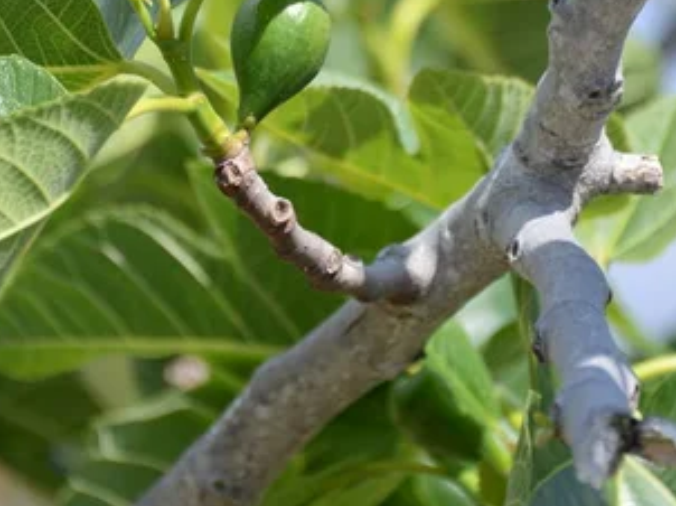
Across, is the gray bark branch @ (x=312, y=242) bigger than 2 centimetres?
No.
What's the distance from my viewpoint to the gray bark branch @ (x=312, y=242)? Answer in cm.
It's about 45.5 centimetres away.
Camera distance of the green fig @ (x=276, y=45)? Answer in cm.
Close to 46.2 centimetres.
